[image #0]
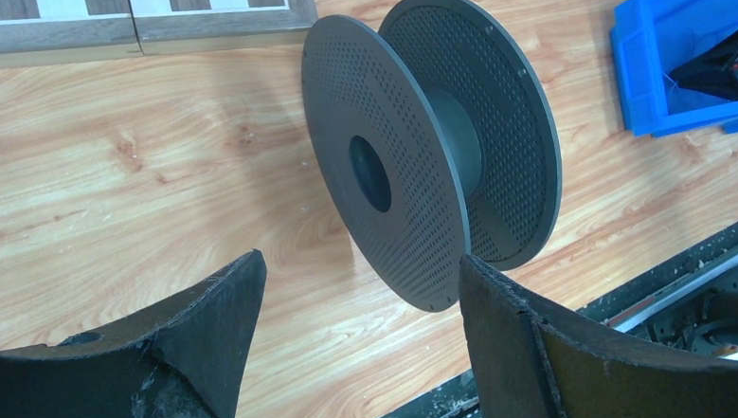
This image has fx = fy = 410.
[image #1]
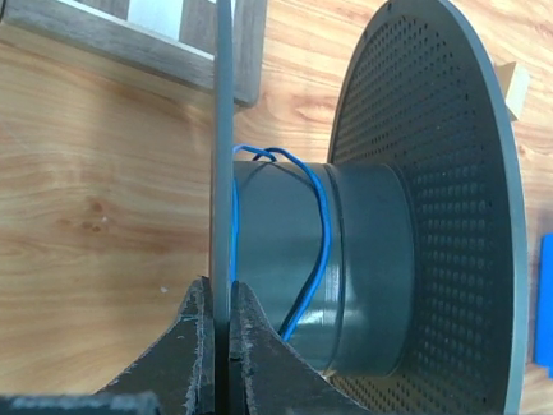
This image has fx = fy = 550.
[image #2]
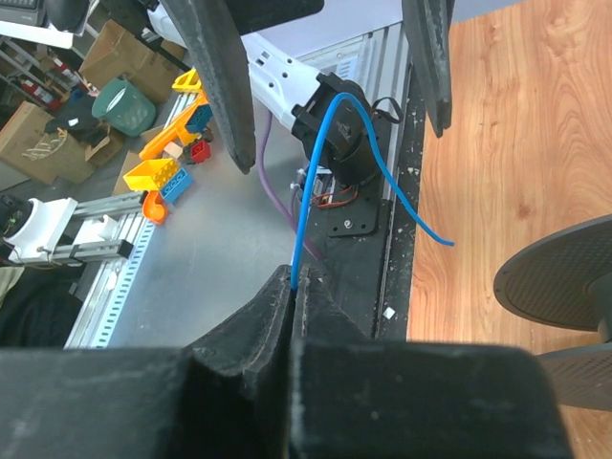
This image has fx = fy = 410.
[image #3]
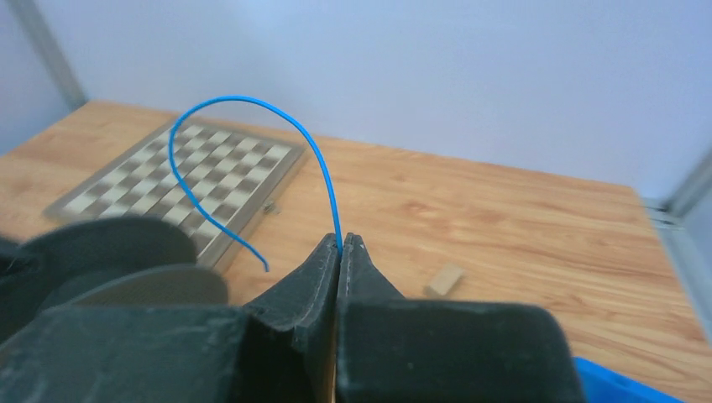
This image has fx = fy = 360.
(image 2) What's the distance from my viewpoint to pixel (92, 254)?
80.1 centimeters.
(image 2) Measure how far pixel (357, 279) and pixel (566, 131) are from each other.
28.2 centimeters.
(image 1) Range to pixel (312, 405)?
7.4 centimeters.
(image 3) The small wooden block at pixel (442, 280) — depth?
44.6 centimeters.
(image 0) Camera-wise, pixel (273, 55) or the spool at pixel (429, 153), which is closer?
The spool at pixel (429, 153).
